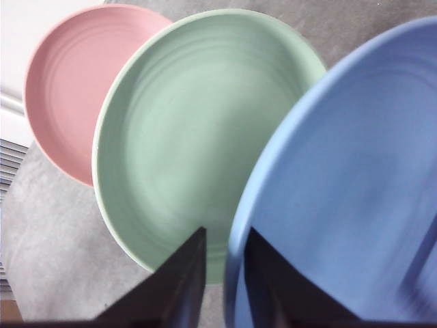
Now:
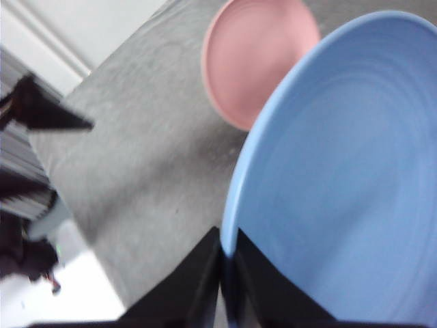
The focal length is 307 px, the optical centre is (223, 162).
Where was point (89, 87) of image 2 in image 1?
[31, 163]
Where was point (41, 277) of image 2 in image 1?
out of view
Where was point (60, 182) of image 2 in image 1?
[14, 280]
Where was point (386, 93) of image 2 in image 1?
out of view
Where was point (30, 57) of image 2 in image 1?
[12, 134]
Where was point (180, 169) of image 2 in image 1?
[105, 247]
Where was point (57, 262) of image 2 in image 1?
out of view
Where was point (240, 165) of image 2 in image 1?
moved
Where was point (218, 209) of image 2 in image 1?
hidden
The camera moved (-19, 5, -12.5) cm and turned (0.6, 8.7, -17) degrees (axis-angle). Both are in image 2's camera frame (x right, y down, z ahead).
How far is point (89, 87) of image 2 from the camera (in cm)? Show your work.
In image 1: (31, 163)
Lens distortion: small
With the camera's turn undone = (31, 163) rotated by (-0.6, -8.7, 17) degrees = (-31, 96)
Parallax in x = -31 - 89 = -120 px
Pixels from centre = -31 - 223 = -254 px
Depth = (focal length × move right - pixels from centre × move ahead) / parallax = (307 × (-19) - (-254) × (-12.5)) / (-120) = (-5833 - 3175) / (-120) = -9008 / (-120) = 75.1 cm
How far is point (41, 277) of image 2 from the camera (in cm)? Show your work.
In image 1: out of view, so can't triangulate
Depth by eye ≈ 53.2 cm
